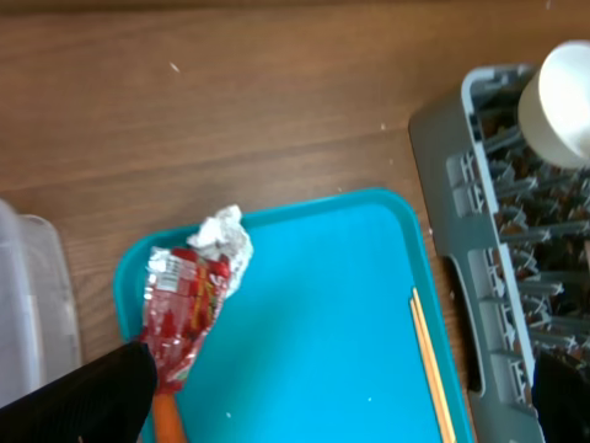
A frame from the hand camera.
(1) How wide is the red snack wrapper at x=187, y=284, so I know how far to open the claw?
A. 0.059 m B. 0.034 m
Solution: A.
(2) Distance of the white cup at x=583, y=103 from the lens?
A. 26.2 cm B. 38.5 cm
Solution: B.
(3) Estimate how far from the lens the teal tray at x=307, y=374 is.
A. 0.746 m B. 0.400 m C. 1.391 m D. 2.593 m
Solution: B.
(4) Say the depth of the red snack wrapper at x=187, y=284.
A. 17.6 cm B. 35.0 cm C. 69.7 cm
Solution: B.
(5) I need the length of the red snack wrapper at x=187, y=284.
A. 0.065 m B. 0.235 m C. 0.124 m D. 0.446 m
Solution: C.
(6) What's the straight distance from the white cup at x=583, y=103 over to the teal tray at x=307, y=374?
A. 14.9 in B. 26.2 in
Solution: A.
